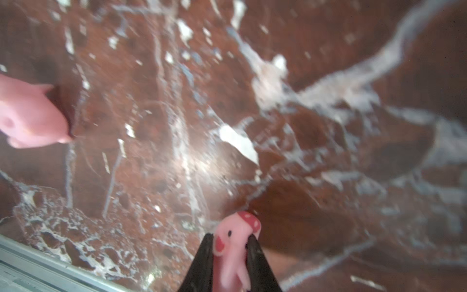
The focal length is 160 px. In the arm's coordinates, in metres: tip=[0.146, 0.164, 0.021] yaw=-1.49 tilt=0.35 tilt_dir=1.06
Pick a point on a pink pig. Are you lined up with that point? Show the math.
Pink pig: pixel (234, 229)
Going straight down, the gripper lands at: (225, 241)
Error right in the image ≈ 0.005 m
Error up in the image ≈ 0.011 m
Image right, in the arm's axes = (cos(yaw), sin(yaw)) = (cos(-1.49), sin(-1.49)) = (0.081, -0.997)
Image up, in the arm's axes = (-sin(yaw), cos(yaw)) = (0.997, 0.081)
Move = error right · image right + error up · image up = 0.005 · (0.081, -0.997) + 0.011 · (0.997, 0.081) = (0.011, -0.004) m
Goal = tip + move = (0.146, 0.164) + (0.011, -0.004) = (0.157, 0.160) m
Length of the move = √(0.011² + (-0.004)²) = 0.012 m
Lined up (within 0.02 m)? 0.012 < 0.02, so yes
